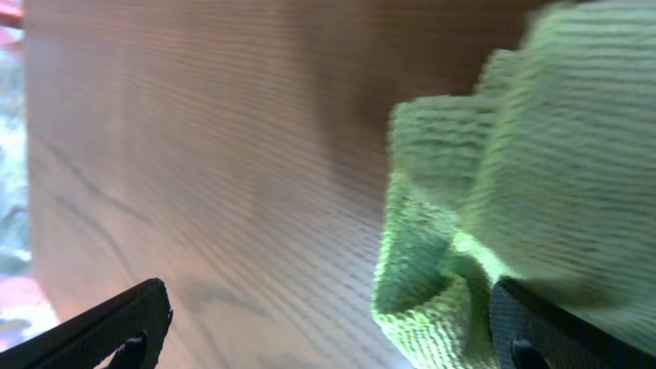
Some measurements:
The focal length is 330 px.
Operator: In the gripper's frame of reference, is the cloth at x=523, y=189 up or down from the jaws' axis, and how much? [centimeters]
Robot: Shift 3.3 cm up.
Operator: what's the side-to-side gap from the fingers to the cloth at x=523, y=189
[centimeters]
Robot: Probably 5.3 cm to the right.
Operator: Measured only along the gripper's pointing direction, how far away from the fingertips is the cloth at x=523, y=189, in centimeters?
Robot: Roughly 0.8 cm ahead of the tips.
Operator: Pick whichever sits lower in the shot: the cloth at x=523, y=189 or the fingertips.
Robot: In the shot, the fingertips appear lower than the cloth at x=523, y=189.
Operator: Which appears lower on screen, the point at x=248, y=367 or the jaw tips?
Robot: The point at x=248, y=367 is lower in the picture.
